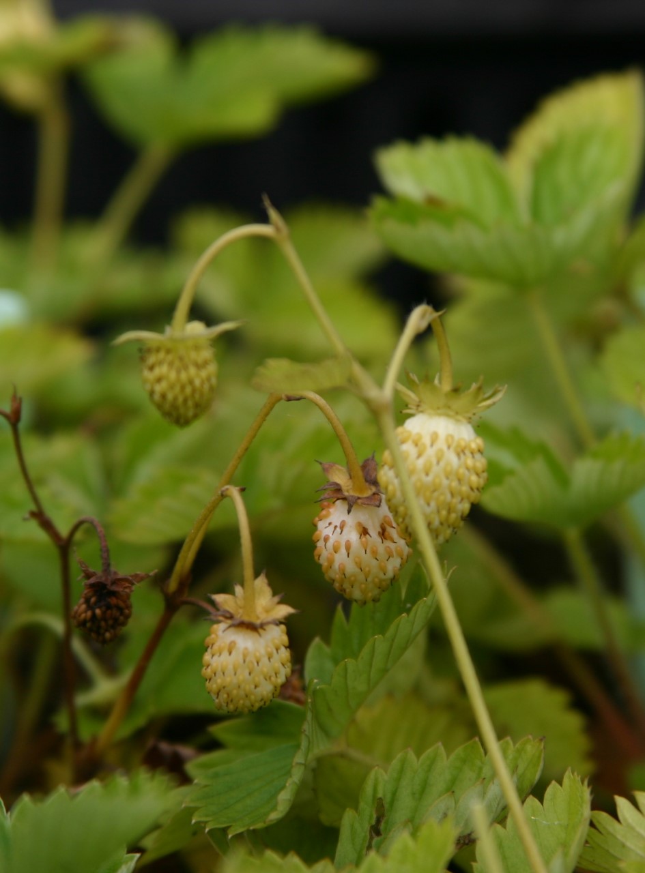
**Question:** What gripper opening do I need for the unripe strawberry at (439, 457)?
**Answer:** approx. 1.0 cm

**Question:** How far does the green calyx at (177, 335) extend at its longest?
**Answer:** approx. 1.4 cm

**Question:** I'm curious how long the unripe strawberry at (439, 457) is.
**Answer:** approx. 1.6 cm

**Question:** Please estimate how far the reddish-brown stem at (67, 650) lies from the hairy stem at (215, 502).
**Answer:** approx. 3.1 cm

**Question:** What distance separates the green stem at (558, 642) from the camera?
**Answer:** approx. 23.7 cm

